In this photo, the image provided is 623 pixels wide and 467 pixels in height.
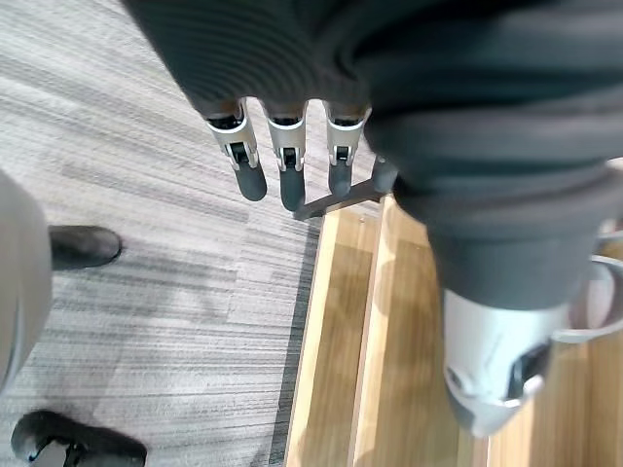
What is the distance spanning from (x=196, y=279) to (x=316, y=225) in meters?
0.282

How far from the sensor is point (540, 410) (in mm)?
264

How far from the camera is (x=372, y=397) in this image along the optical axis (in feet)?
1.241

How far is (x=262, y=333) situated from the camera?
59.5 centimetres

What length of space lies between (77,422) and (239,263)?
0.343 metres

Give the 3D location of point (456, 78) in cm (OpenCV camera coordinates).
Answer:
(2.1, -2.5, 4.6)

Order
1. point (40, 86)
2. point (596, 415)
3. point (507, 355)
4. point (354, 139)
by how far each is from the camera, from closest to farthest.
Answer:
1. point (507, 355)
2. point (354, 139)
3. point (596, 415)
4. point (40, 86)

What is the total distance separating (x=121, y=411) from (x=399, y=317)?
468 mm

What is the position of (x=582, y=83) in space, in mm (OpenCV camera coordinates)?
(38, -23, 42)

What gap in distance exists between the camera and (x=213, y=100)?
85mm

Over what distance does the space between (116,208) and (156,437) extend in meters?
0.391

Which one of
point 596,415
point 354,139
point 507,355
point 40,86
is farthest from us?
point 40,86

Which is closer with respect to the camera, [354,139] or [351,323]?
[354,139]

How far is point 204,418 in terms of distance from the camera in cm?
53.2

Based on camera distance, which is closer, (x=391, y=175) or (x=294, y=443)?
(x=391, y=175)

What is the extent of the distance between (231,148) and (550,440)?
370 mm

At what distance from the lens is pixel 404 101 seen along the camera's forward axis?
2.12 inches

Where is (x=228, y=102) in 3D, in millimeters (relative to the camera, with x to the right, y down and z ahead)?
(-27, -42, 88)

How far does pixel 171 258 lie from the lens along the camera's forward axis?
20.57 inches

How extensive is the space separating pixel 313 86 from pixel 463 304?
0.064 m

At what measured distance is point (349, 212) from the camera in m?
0.590

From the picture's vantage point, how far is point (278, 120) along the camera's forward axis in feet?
0.375

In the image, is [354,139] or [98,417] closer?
[354,139]
